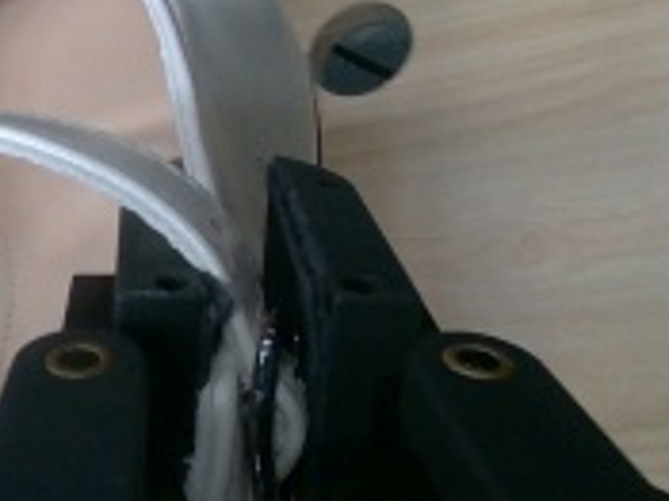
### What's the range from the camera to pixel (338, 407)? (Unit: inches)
approx. 3.1 inches

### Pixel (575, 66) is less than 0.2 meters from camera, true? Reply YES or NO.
NO

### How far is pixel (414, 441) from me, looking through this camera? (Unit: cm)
approx. 7.4 centimeters

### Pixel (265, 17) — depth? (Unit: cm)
approx. 16.2 centimeters

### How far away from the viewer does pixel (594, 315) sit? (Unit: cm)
approx. 32.7 centimeters

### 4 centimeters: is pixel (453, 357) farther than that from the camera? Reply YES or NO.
YES

